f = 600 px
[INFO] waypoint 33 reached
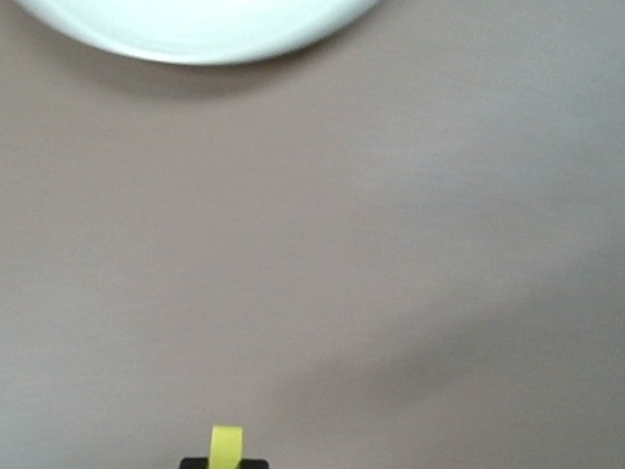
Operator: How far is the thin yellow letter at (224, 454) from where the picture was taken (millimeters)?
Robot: 150mm.
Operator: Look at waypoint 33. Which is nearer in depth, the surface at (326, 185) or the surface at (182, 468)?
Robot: The surface at (182, 468).
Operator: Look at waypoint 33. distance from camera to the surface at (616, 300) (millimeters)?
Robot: 261mm.
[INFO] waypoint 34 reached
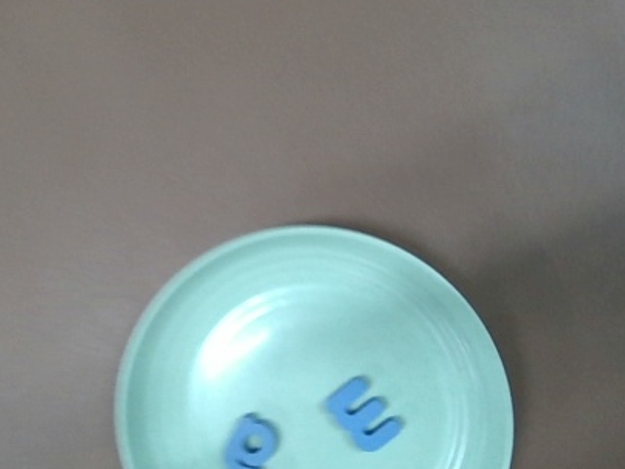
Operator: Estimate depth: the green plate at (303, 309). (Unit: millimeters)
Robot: 318mm.
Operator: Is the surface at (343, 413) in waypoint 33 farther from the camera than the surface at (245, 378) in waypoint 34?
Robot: No.
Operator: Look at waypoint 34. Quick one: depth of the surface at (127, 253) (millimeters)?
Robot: 331mm.
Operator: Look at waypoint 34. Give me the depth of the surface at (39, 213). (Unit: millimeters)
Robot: 336mm.
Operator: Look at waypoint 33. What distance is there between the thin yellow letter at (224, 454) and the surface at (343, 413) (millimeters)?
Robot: 109mm.
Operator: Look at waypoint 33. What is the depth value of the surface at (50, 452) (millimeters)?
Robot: 244mm.
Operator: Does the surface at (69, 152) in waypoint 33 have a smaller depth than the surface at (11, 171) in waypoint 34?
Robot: Yes.
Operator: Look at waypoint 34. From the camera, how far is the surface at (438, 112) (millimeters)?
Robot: 321mm.
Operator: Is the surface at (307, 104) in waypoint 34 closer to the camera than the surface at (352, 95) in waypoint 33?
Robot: No.
